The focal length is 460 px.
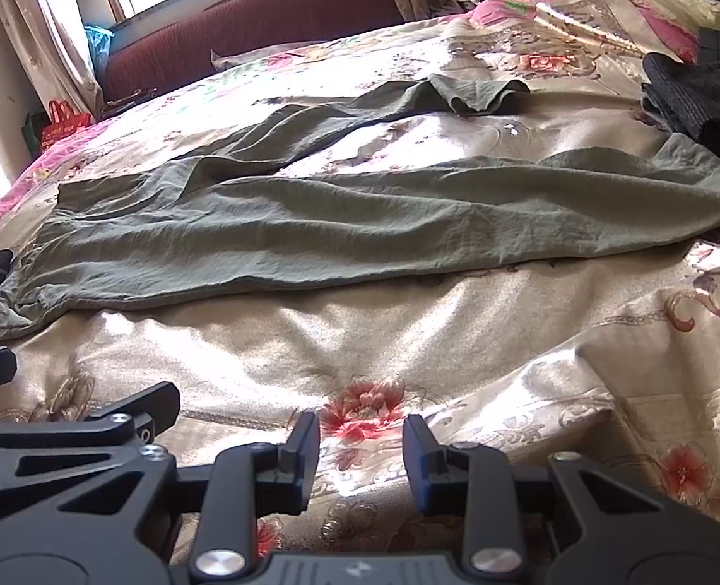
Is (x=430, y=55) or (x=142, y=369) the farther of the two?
(x=430, y=55)

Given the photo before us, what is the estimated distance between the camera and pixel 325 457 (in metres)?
0.205

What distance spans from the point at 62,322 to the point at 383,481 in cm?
32.1

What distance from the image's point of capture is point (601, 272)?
0.858 feet

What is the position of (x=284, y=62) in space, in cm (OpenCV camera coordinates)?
(-20.2, -62.0, 115.6)

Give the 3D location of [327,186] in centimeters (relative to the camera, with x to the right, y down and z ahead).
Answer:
(-2.8, -9.0, 39.5)

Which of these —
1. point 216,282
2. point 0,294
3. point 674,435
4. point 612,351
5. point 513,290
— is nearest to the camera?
point 674,435

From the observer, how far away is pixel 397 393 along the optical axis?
23.9 centimetres

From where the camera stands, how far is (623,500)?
6.6cm

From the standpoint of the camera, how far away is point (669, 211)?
0.889ft

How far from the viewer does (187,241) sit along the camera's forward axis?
405 mm

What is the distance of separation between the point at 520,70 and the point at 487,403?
63.3 centimetres

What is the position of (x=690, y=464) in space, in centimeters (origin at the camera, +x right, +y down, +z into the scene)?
(12.6, 6.4, 13.8)

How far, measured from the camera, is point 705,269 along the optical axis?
229mm

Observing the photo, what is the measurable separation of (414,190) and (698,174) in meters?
0.243

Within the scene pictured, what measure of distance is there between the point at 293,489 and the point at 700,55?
727 mm

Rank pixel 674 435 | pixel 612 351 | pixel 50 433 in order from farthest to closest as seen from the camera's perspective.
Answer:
1. pixel 612 351
2. pixel 674 435
3. pixel 50 433

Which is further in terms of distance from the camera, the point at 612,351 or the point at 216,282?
the point at 216,282

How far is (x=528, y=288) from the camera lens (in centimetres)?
26.3

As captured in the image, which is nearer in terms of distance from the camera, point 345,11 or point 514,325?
point 514,325

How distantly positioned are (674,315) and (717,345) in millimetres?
28

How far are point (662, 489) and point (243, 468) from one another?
0.144 m

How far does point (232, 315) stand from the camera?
31.4 cm
